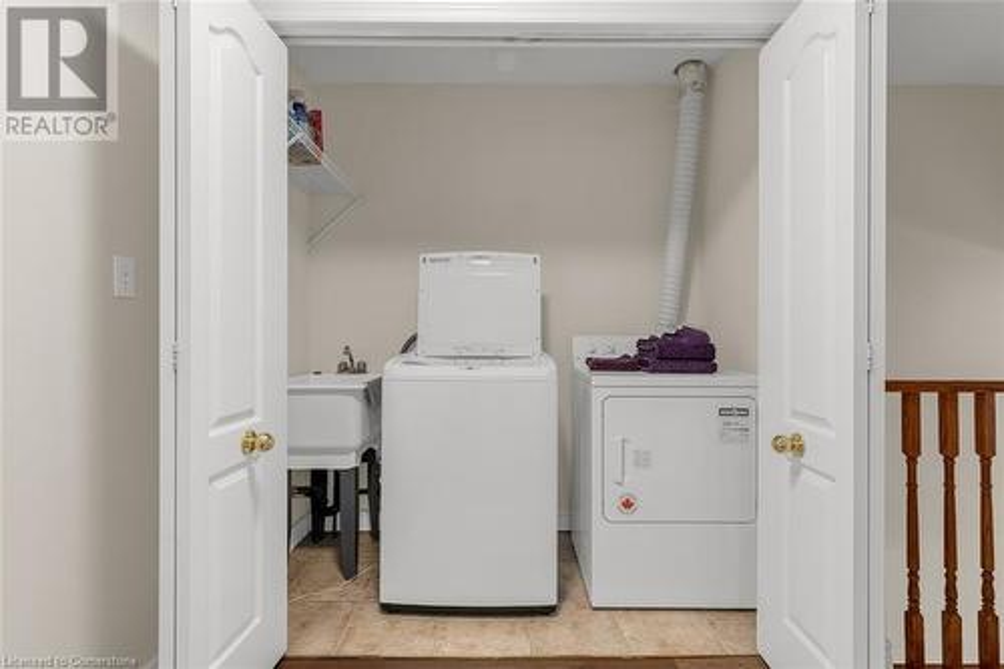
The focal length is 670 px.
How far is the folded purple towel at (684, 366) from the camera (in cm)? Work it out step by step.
Opposite edges: (642, 366), (717, 366)
Physical size ~ 30.4 cm
Apparent size = 717 - 642 = 75 px
Distance from the camera = focal length * physical size / apparent size = 670 * 30.4 / 75 = 271.6 cm
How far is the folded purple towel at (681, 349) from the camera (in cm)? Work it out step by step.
Opposite edges: (636, 349), (715, 352)
Physical size ~ 32.0 cm
Apparent size = sqrt((715 - 636)**2 + (352 - 349)**2) = 79 px
Distance from the camera = focal length * physical size / apparent size = 670 * 32.0 / 79 = 271.4 cm
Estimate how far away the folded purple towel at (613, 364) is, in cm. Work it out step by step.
Opposite edges: (585, 363), (641, 363)
Physical size ~ 24.4 cm
Apparent size = 641 - 585 = 56 px
Distance from the camera = focal length * physical size / apparent size = 670 * 24.4 / 56 = 291.9 cm
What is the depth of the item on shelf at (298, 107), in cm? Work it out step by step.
Opposite edges: (296, 89), (300, 124)
Physical size ~ 14.3 cm
Apparent size = sqrt((300 - 296)**2 + (124 - 89)**2) = 35 px
Distance from the camera = focal length * physical size / apparent size = 670 * 14.3 / 35 = 273.7 cm
